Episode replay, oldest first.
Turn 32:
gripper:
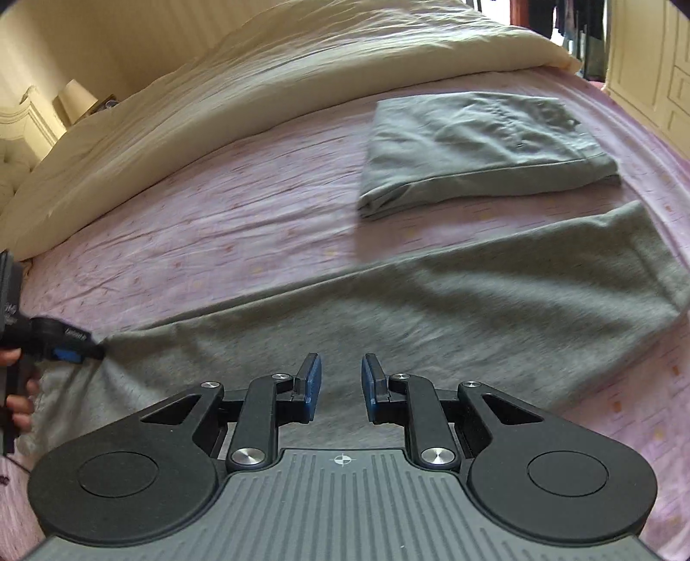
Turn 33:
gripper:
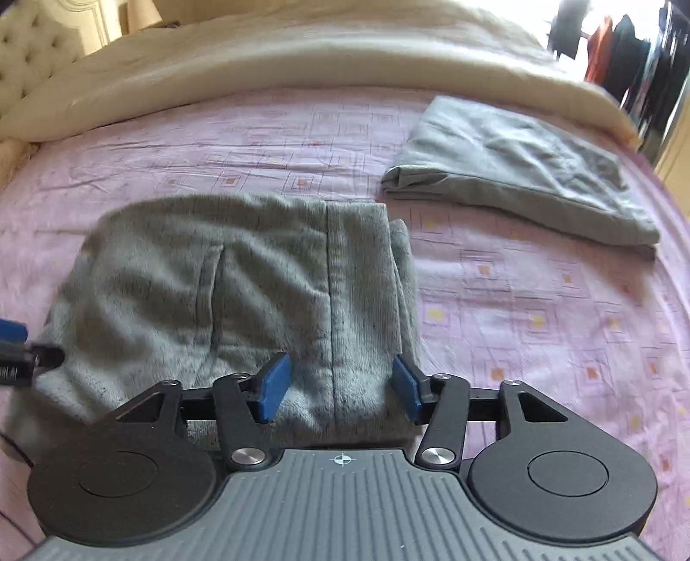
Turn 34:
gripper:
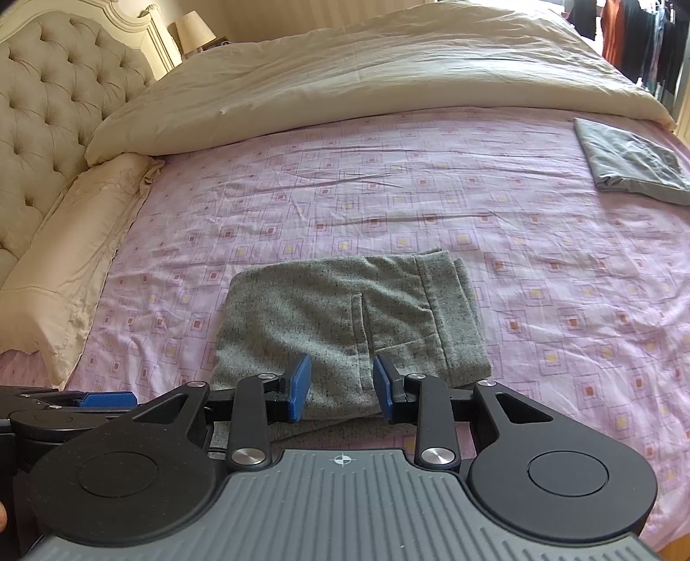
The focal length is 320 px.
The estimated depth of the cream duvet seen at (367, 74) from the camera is 26.9 in.
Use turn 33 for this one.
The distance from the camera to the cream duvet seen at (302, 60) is 18.2 in.
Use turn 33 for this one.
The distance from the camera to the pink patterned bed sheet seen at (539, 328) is 8.0 in.
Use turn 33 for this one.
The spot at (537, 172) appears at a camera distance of 10.7 in.
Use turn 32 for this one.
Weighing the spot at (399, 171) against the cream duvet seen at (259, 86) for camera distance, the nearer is the spot at (399, 171).
